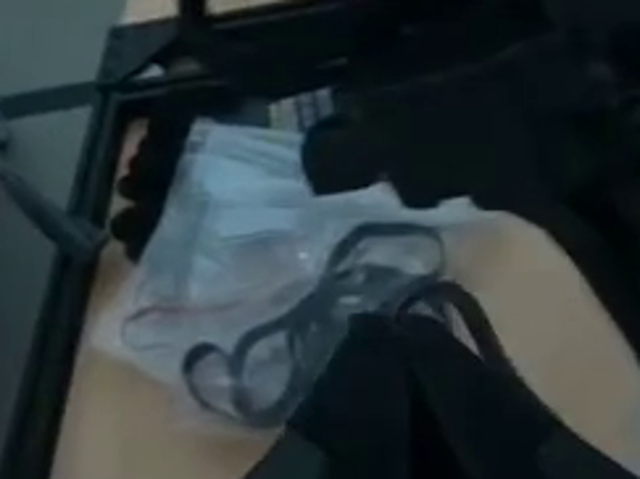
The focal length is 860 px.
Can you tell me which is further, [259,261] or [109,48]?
[109,48]

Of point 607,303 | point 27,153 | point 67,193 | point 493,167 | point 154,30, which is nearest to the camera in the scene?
point 493,167

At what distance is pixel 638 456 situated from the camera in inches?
15.34

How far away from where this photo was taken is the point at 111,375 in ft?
1.604

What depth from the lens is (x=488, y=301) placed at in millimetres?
453

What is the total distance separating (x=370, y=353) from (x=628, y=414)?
1.132 feet

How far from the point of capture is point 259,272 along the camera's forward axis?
459mm

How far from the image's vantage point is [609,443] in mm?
396

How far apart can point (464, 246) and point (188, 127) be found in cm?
20.1

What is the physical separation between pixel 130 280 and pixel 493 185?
355mm

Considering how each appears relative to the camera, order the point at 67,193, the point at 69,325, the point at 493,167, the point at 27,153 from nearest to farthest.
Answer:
the point at 493,167, the point at 69,325, the point at 67,193, the point at 27,153

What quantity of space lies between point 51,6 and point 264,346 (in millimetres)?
1768

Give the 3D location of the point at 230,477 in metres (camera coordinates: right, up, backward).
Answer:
(-0.045, -0.120, -0.436)

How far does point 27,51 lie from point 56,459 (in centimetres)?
162.2

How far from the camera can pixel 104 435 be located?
1.538 ft

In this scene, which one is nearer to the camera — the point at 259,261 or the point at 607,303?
the point at 607,303

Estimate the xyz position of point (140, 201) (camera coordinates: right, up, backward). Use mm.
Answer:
(-112, 24, -537)

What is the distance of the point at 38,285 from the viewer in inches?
20.64

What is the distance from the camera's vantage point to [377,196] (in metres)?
0.477

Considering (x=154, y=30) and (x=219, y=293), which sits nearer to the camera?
(x=219, y=293)

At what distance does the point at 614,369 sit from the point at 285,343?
16.2cm

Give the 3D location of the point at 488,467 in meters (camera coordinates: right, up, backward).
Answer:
(0.014, -0.018, -0.070)

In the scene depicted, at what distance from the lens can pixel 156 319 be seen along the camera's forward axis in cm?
46.9
